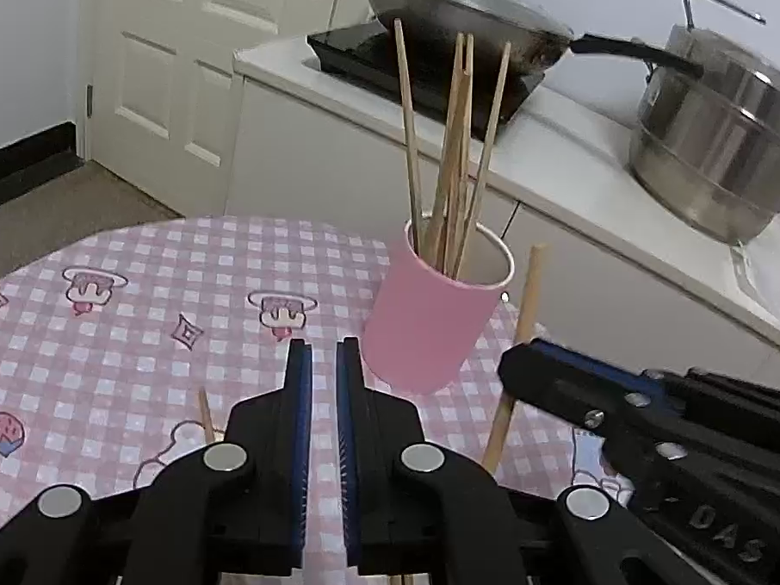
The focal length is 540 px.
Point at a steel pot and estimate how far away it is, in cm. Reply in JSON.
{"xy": [723, 146], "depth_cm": 51.4}
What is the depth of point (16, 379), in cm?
29.7
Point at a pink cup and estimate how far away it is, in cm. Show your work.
Position in the image: (427, 321)
Edge pixels: (385, 277), (482, 331)
Size in the image = √((482 - 385)² + (331 - 277)²) = 111 px
Physical size ≈ 7.5 cm
Distance from the camera = focal length × physical size / size in the image = 540 × 7.5 / 111 = 36.5 cm
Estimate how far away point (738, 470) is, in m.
0.085
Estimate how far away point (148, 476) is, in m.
0.273
